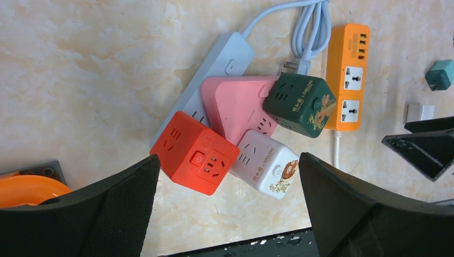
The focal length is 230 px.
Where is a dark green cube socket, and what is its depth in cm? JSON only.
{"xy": [300, 101], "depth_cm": 24.9}
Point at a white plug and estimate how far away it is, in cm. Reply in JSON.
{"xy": [265, 164], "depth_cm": 24.2}
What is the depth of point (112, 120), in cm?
27.0
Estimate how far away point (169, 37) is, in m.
0.279
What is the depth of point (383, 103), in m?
0.418
